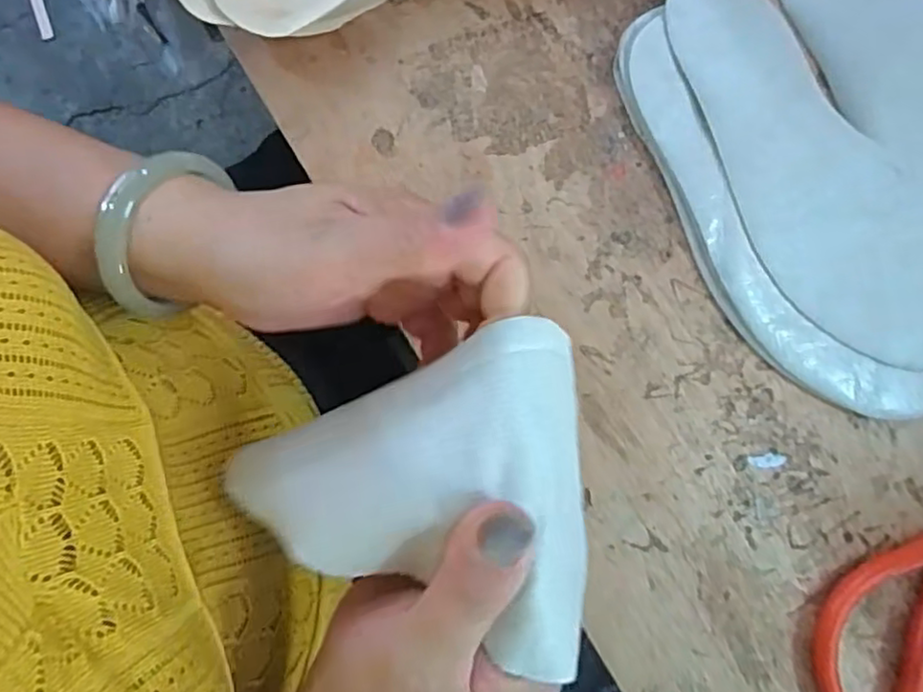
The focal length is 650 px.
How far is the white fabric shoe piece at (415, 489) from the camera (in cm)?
21.9
